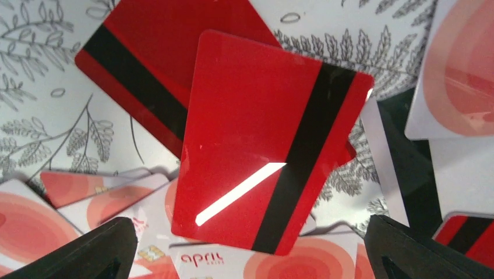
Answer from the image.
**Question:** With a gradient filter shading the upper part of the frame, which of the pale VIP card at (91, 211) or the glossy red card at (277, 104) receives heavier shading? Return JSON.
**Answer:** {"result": "the glossy red card"}

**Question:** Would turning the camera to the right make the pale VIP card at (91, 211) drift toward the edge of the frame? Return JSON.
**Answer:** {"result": "yes"}

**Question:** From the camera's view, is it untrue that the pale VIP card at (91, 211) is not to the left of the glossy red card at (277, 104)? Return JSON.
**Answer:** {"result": "yes"}

